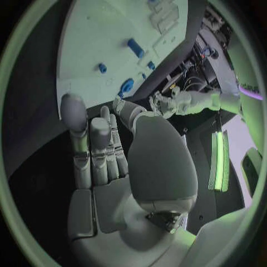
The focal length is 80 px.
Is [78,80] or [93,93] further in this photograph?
[93,93]

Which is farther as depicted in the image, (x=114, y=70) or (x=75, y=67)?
(x=114, y=70)

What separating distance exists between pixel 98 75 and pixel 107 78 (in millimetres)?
35

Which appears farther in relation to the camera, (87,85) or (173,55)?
(173,55)

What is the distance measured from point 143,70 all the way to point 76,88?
0.836ft

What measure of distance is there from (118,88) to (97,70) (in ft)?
0.420

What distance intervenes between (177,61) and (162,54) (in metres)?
0.348

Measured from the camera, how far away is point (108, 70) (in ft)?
0.519

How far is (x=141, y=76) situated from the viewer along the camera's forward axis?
0.980ft

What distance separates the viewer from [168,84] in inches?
56.15

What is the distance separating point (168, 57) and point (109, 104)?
0.366m

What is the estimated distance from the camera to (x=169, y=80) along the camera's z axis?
1335 millimetres

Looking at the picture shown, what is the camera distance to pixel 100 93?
0.686ft

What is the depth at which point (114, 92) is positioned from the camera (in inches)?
10.38

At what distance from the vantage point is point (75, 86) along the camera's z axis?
123 mm

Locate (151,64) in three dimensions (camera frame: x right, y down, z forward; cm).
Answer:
(7.4, -20.5, 22.8)

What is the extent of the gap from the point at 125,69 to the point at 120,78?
0.096ft

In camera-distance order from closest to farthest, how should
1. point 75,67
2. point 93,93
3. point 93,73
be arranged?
point 75,67, point 93,73, point 93,93

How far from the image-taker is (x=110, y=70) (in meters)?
0.162

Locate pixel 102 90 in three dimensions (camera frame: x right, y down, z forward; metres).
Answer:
(-0.089, -0.106, 0.208)

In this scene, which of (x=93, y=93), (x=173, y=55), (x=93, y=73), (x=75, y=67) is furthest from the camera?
(x=173, y=55)

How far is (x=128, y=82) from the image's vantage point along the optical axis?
0.254m

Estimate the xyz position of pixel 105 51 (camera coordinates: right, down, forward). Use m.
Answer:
(-0.051, -0.127, 0.107)
